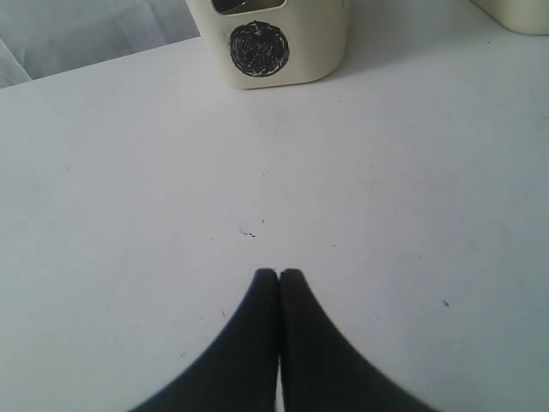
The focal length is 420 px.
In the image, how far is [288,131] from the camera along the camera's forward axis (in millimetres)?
422

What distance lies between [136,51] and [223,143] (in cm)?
42.4

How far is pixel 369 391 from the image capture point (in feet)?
0.208

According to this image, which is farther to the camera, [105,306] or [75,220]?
[75,220]

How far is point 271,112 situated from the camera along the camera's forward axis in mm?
459

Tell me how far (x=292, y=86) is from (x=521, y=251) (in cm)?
30.6

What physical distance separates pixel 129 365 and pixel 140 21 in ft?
2.034

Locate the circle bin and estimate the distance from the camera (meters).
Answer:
[274, 44], 0.450 meters

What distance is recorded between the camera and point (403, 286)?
0.261 meters

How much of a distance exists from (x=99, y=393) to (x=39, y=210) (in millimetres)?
228

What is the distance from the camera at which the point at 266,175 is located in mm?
377

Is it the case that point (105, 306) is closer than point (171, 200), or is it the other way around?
point (105, 306)

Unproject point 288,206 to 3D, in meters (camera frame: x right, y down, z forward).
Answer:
(0.013, 0.016, 0.339)

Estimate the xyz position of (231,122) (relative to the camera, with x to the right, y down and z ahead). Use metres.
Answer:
(-0.046, -0.071, 0.464)

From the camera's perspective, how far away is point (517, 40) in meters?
0.446

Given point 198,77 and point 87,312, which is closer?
point 87,312

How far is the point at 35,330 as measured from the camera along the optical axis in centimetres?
30.5

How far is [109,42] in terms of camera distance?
74.8cm
